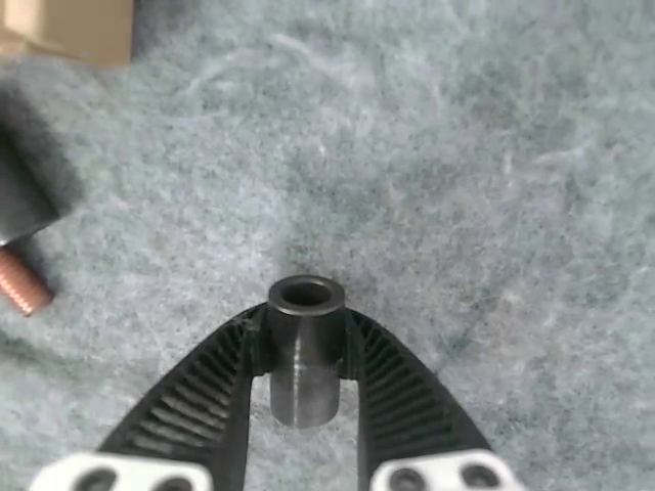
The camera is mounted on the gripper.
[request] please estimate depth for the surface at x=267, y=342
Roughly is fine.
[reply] 12cm
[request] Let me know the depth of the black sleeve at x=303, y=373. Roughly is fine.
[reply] 11cm
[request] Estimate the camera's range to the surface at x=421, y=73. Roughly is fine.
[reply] 12cm
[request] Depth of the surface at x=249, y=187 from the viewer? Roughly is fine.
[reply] 12cm
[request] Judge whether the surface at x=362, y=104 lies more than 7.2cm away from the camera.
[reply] yes
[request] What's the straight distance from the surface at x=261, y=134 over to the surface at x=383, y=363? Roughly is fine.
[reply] 7cm
